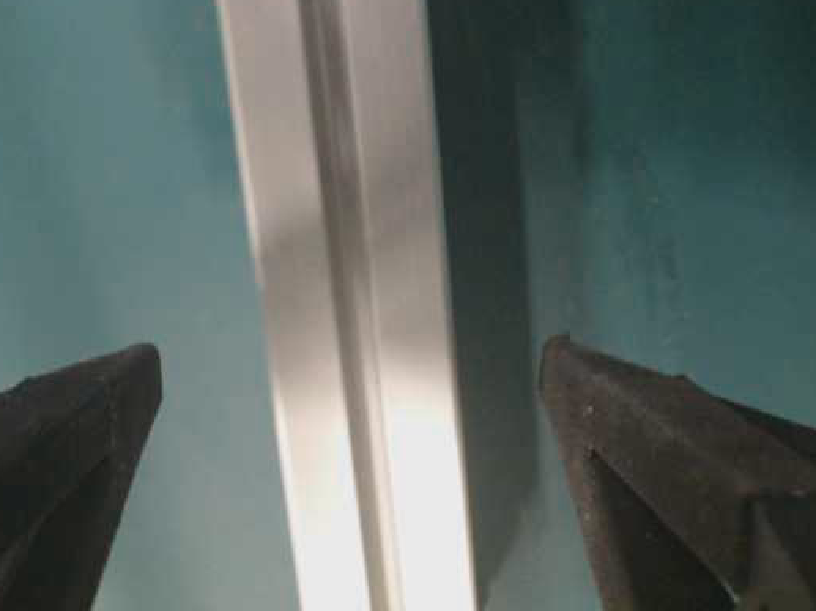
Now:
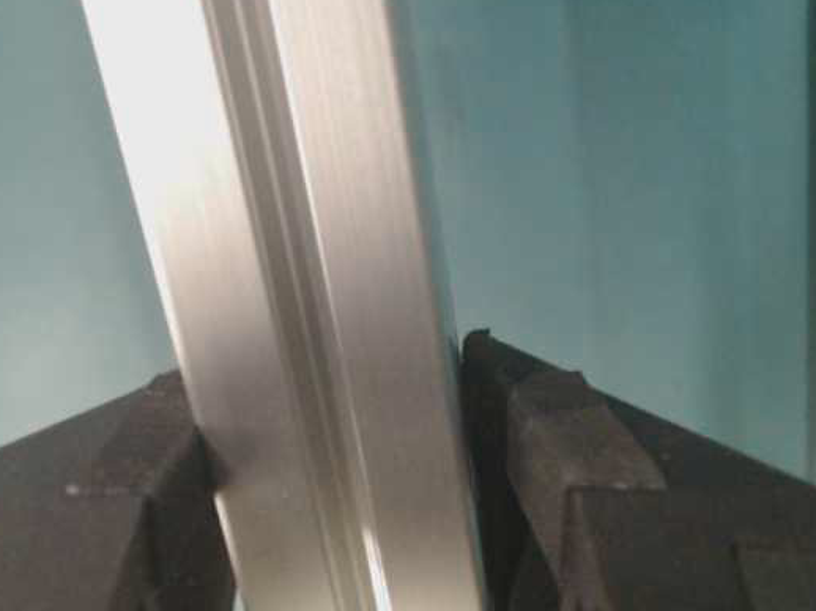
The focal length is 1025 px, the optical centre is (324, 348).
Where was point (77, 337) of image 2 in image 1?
out of view
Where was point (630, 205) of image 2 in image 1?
out of view
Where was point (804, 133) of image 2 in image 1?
out of view
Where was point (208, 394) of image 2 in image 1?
moved
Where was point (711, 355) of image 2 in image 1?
out of view
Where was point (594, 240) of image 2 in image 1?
out of view
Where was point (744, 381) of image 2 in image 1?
out of view
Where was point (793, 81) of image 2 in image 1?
out of view
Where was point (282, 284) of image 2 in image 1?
moved
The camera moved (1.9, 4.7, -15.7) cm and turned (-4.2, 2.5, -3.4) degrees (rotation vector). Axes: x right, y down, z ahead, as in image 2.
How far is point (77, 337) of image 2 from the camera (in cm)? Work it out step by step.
In image 1: out of view, so can't triangulate
Depth ~ 39.4 cm
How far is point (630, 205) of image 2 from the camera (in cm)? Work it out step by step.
In image 1: out of view, so can't triangulate
Depth ~ 36.7 cm
